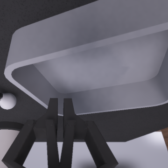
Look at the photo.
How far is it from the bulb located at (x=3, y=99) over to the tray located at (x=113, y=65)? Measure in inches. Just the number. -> 6.3
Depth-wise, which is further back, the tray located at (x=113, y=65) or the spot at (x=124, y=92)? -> spot at (x=124, y=92)
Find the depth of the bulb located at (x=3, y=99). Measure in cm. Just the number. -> 19.8
